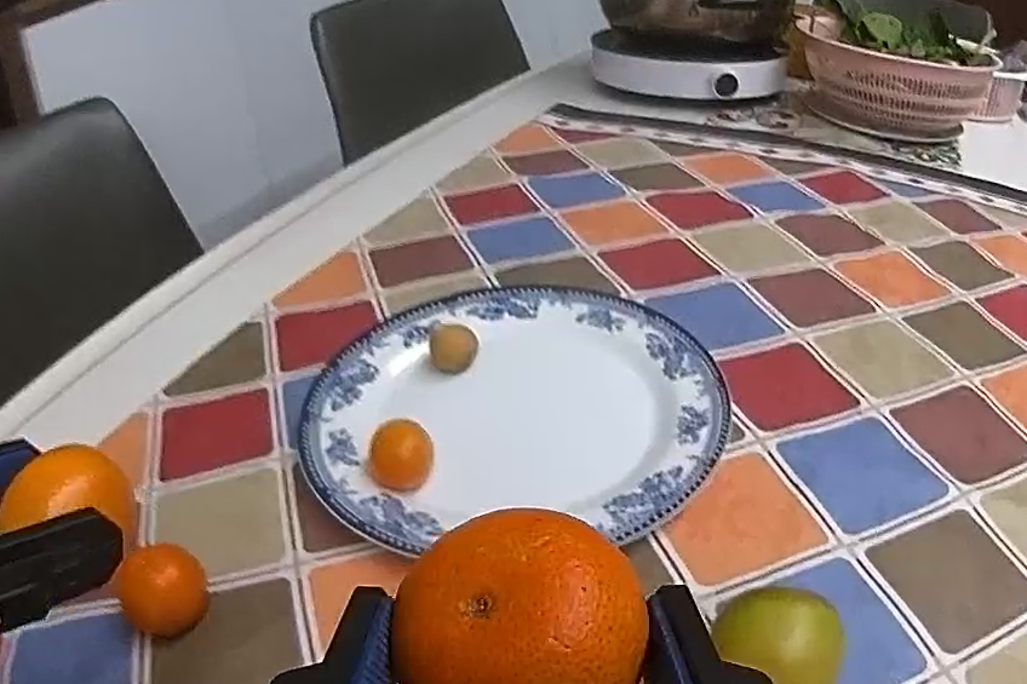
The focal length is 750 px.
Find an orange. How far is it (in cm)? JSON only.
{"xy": [518, 641], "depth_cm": 10.2}
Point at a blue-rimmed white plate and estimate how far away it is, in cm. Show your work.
Pixel: (585, 406)
Endpoints: (299, 429), (728, 406)
Span in the image = √((728 - 299)² + (429 - 406)²) = 430 px
True span ≈ 21.9 cm
Depth = focal length × true span / span in the image = 750 × 21.9 / 430 = 38.2 cm
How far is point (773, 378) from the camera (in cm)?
40.5
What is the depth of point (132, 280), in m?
0.843
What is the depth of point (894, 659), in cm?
25.9
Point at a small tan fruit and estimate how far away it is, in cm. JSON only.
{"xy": [451, 345], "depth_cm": 41.4}
